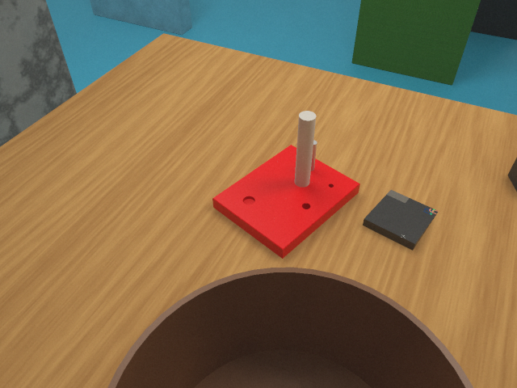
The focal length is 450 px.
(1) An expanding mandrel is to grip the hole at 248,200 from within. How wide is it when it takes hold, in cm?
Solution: 1.0cm
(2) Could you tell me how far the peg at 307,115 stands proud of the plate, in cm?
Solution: 6.8cm
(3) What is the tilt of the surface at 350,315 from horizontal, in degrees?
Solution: 86°
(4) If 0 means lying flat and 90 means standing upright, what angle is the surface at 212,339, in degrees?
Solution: 81°
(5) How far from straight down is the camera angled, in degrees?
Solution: 46°
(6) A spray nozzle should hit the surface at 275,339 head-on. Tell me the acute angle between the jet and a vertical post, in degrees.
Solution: 77°
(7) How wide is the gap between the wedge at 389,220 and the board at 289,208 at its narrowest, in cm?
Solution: 2.1cm
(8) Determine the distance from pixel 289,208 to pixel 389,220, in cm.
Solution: 8.1cm
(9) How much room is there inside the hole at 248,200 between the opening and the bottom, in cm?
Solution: 0.3cm
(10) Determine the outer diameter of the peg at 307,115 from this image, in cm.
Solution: 1.3cm
